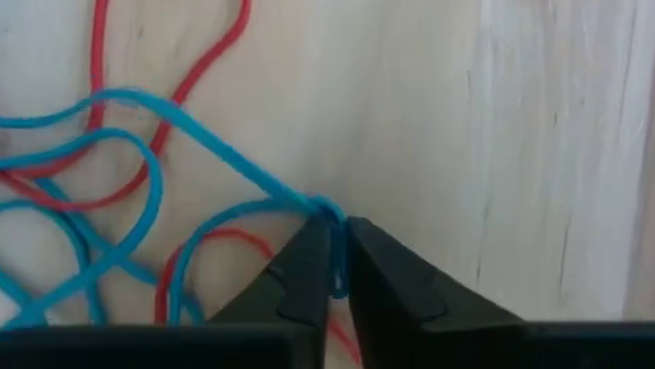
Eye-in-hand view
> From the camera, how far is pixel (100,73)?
Close to 10.8 centimeters.
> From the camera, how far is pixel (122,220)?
Close to 10.9 centimeters.
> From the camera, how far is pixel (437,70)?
Close to 10.9 centimeters.
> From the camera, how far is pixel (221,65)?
Close to 10.9 centimeters.
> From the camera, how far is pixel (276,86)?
Close to 10.9 centimeters.
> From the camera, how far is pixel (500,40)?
Close to 10.9 centimeters.
